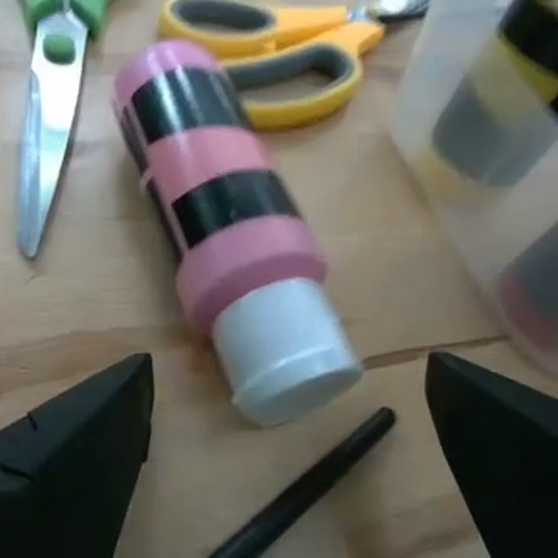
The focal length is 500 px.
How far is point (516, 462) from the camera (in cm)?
7.7
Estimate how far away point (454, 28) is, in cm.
15.9
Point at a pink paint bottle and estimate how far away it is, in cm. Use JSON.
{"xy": [251, 264], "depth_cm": 10.3}
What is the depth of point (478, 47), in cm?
15.1
